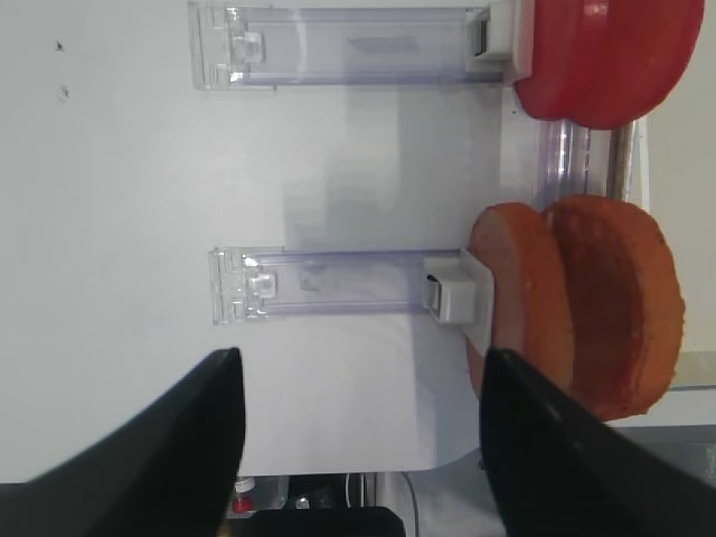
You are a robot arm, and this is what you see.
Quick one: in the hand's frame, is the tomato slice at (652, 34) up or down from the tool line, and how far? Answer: 0.068 metres up
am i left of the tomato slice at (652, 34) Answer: Yes
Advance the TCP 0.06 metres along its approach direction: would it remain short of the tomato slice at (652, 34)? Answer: Yes
